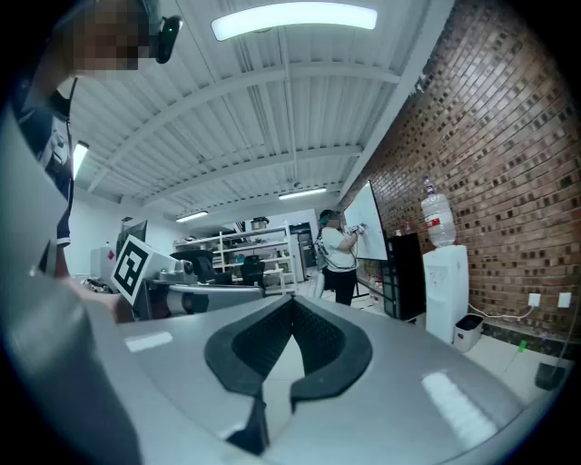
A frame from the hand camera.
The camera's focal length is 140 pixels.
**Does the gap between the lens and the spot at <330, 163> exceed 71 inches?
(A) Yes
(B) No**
(A) Yes

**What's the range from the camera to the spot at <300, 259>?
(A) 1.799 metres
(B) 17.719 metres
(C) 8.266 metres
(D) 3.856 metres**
(D) 3.856 metres

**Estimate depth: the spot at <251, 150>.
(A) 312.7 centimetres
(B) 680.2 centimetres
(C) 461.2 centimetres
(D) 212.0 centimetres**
(D) 212.0 centimetres

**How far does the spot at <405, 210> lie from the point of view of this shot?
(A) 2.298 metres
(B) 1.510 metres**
(B) 1.510 metres

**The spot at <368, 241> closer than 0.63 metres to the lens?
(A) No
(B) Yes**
(A) No

